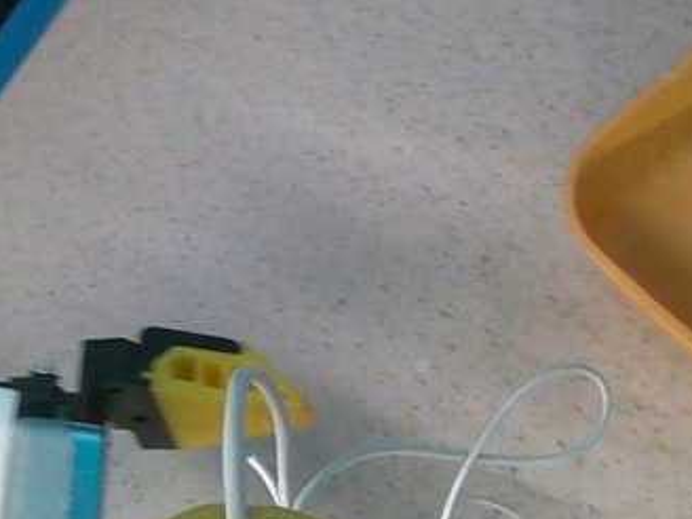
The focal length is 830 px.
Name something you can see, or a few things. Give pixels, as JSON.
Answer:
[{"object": "strand", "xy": [237, 456]}]

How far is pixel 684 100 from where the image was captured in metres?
0.434

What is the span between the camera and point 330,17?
597 millimetres

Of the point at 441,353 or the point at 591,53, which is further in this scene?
the point at 591,53

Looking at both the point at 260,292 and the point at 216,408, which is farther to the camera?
the point at 260,292

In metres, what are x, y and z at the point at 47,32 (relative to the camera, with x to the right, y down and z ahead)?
(-0.265, -0.202, 0.702)

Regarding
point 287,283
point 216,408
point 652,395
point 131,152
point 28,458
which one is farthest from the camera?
point 131,152

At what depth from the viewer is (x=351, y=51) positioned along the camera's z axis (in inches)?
22.74

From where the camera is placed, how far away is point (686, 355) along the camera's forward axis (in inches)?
16.71

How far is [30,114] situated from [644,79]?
46.5cm

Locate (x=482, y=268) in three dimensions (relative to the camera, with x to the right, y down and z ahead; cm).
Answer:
(7.5, 0.5, 47.7)

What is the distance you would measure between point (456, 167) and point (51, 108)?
34.8 cm

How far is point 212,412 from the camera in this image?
11.94 inches

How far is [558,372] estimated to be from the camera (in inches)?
17.19

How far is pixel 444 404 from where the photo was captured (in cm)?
45.0

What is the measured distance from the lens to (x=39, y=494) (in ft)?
0.672

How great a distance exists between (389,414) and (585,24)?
0.879 feet

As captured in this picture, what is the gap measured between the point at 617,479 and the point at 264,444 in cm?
17.6
